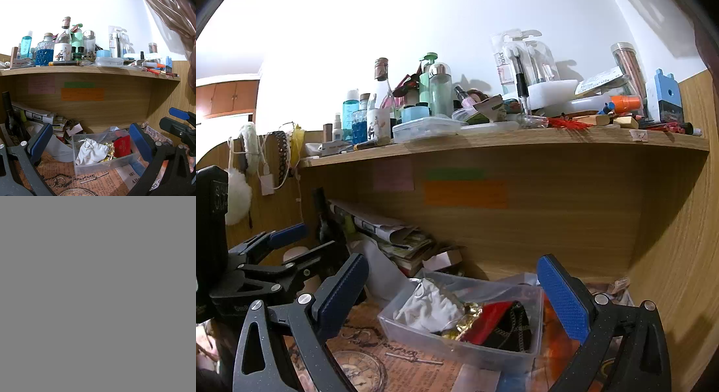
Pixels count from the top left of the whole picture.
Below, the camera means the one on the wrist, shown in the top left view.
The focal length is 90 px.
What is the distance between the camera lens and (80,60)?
0.811 ft

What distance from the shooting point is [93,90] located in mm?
442

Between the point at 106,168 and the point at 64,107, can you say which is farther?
the point at 64,107

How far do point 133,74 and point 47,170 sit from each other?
426 millimetres

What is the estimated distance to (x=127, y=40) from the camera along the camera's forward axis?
0.38 meters

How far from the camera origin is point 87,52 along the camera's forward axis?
28.9 cm

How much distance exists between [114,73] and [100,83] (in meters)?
0.22

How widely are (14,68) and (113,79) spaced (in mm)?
412

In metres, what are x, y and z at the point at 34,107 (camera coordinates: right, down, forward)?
(-0.323, 0.050, 0.387)

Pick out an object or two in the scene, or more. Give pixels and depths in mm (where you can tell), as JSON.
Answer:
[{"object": "white drawstring pouch", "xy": [92, 151], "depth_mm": 270}, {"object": "red pouch", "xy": [122, 145], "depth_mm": 296}, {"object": "dark bottle", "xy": [10, 120]}, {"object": "clear bin", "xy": [103, 165]}]

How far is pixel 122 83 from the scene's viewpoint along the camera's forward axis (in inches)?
18.44

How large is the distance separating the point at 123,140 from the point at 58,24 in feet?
2.01

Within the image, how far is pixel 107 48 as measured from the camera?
42.0 centimetres

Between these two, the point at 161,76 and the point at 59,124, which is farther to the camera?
the point at 59,124

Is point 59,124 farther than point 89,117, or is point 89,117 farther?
point 89,117

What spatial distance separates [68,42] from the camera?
214 mm

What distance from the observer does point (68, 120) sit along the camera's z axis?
1.462ft

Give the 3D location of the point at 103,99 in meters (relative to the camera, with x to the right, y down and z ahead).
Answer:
(0.025, 0.006, 0.465)
